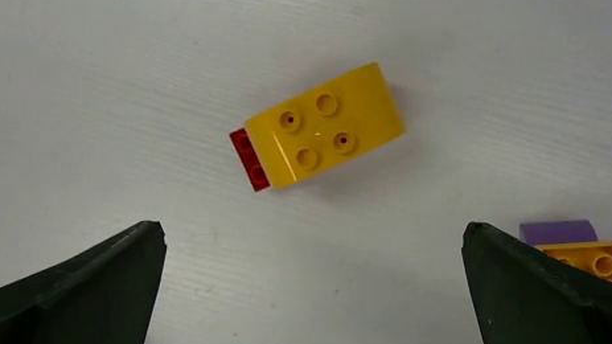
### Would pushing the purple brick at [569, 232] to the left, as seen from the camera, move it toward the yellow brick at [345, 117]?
Yes

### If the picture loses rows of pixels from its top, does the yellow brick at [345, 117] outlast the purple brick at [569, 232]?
No

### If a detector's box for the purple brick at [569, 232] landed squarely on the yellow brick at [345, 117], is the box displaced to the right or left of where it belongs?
Left

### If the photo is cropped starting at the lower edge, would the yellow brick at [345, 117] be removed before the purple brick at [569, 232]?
No

